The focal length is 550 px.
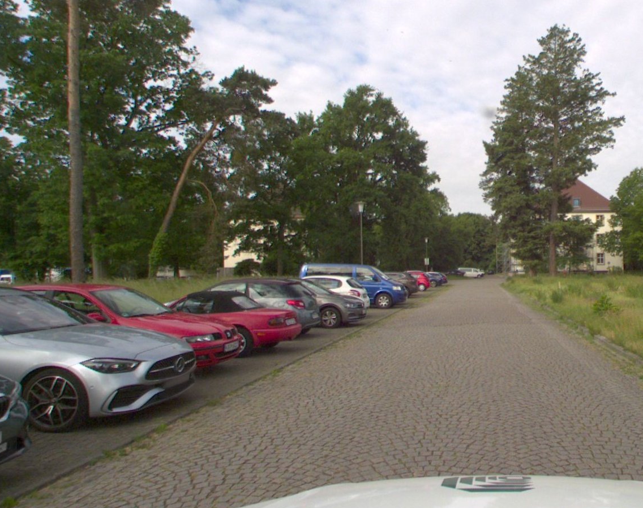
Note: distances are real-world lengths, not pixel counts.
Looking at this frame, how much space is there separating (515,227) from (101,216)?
41.2 metres

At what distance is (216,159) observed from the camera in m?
53.0

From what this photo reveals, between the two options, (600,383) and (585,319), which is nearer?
(600,383)

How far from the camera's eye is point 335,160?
7448 cm

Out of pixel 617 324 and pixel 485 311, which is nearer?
pixel 617 324

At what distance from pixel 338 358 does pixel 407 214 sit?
63.6m

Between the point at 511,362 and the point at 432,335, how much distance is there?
452 cm

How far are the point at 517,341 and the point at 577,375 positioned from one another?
11.8ft

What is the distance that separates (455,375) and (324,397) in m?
1.90

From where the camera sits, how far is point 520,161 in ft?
190

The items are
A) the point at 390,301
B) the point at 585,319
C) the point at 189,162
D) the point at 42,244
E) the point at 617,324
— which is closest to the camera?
the point at 617,324

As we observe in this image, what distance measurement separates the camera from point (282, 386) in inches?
321

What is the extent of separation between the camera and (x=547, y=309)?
19809 millimetres

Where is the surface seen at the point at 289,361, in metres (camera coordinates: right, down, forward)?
(-0.47, 1.92, 10.42)

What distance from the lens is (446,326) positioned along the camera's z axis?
15.0 meters

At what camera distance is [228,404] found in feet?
24.3

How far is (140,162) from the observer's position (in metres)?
51.6

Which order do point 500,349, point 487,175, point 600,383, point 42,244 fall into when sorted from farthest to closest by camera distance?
point 42,244 > point 487,175 > point 500,349 > point 600,383

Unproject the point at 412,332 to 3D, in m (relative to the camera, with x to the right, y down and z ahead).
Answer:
(2.36, 1.97, 13.96)

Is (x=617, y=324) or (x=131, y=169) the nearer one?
(x=617, y=324)

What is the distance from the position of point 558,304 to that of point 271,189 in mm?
51015

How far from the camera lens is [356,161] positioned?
7165cm

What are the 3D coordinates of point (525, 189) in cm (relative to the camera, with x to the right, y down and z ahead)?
(2410, -770, 6161)
